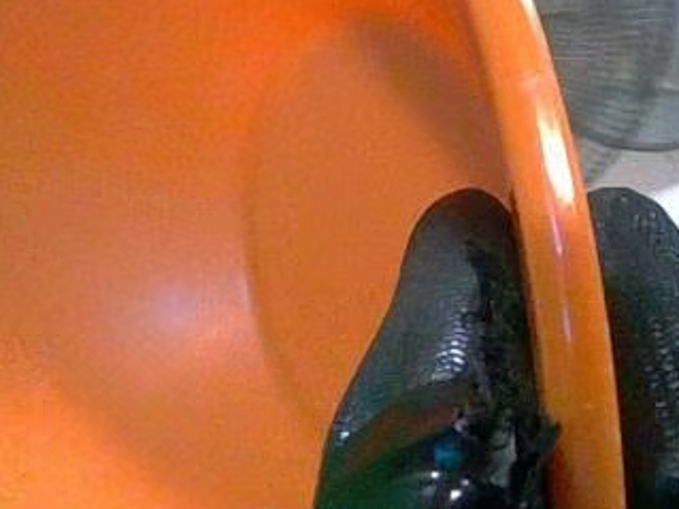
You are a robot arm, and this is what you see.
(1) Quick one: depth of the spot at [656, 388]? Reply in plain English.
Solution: The distance between the lens and the spot at [656, 388] is 2.4 in.
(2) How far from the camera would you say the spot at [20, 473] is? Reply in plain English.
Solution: The camera is separated from the spot at [20, 473] by 8.0 in.
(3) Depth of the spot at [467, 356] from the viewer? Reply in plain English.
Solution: From the viewpoint of this photo, the spot at [467, 356] is 2.5 in away.
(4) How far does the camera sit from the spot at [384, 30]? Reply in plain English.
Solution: The spot at [384, 30] lies at roughly 5.0 in from the camera.
